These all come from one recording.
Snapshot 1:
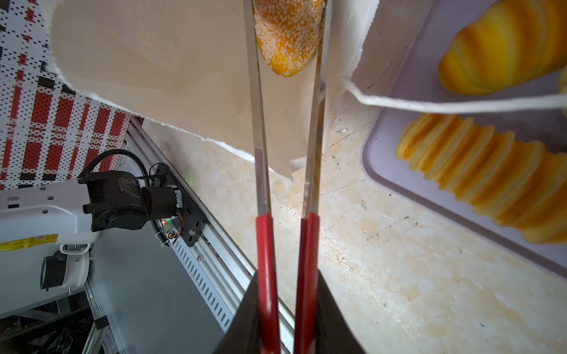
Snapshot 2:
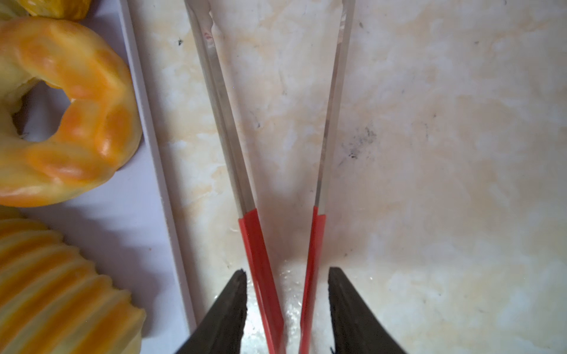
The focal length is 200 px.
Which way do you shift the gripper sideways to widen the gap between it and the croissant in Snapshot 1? left
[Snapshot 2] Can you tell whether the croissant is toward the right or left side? left
